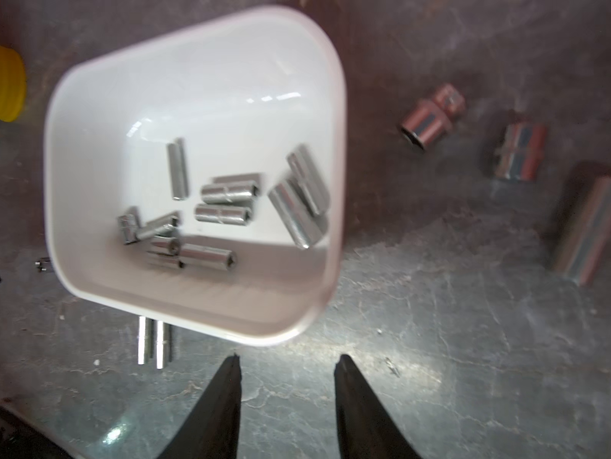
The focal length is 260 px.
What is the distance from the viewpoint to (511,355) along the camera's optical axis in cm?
15.9

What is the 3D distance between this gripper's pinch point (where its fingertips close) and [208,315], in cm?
8.4

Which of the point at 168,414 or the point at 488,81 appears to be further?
the point at 168,414

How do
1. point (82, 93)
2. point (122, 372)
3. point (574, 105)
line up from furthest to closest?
point (122, 372) > point (82, 93) > point (574, 105)

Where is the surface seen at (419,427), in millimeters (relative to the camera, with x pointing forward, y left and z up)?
(176, -73, -120)

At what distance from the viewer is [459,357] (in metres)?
0.17

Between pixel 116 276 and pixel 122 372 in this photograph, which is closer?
pixel 116 276

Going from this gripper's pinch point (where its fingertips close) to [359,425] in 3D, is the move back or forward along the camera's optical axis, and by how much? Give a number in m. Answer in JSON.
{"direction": "back", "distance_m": 0.028}

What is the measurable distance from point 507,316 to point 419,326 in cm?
4.7

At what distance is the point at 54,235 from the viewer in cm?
20.3

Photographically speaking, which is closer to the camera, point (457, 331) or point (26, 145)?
point (457, 331)

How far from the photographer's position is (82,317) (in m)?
0.29

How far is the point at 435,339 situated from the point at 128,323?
0.29 m

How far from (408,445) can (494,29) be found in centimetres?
19.4

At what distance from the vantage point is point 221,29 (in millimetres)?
135

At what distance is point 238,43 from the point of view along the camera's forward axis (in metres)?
0.14

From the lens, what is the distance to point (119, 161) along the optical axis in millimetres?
244

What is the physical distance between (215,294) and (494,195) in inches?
7.51

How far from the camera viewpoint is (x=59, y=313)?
31.2 cm

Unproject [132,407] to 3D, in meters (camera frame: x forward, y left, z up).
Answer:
(0.270, 0.191, -0.183)

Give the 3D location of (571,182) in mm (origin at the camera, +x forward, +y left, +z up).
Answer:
(146, -138, 23)

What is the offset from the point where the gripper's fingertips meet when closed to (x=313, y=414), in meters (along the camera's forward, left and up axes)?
(0.105, -0.013, -0.082)

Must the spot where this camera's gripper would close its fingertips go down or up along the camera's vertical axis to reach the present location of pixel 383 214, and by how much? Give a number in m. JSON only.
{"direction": "up", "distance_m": 0.059}

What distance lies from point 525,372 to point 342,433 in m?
0.13

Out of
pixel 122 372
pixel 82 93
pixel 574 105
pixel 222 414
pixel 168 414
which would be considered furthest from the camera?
pixel 122 372

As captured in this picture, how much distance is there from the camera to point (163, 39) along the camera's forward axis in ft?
0.48

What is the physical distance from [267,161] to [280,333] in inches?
4.78
